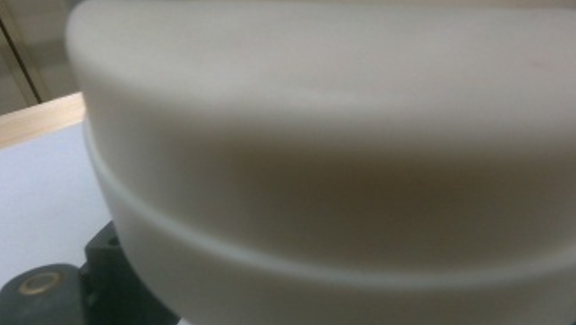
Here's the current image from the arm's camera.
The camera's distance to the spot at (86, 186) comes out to 201 millimetres.
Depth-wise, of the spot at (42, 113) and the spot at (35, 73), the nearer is the spot at (42, 113).
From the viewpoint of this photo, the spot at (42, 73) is 1221 millimetres away.
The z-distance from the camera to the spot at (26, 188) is 201 millimetres.
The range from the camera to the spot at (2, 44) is 1124 millimetres.
